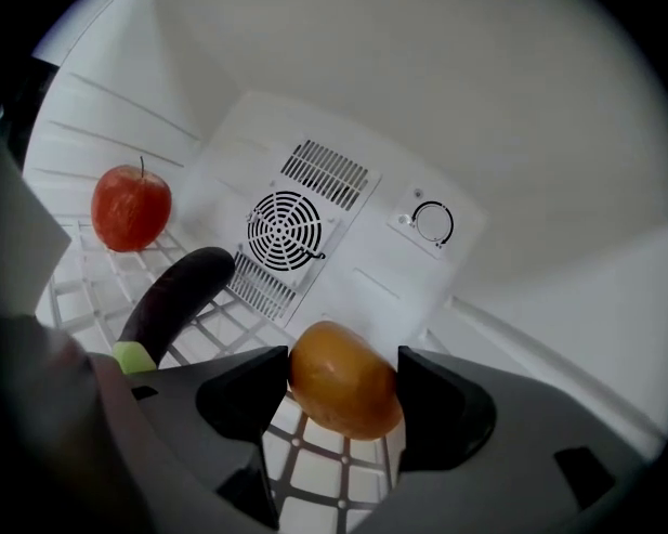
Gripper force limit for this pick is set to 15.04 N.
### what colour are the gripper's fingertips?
Black

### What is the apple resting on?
The apple is resting on a wire rack.

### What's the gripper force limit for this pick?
15.04 N

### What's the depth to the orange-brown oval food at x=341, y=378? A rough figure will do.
3 inches

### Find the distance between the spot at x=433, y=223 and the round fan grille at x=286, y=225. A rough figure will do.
6 inches

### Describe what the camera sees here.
A gripper holds an orange-brown oval item inside a white fridge-like compartment, with an apple and a dark eggplant on a wire rack and a fan grille on the back wall.

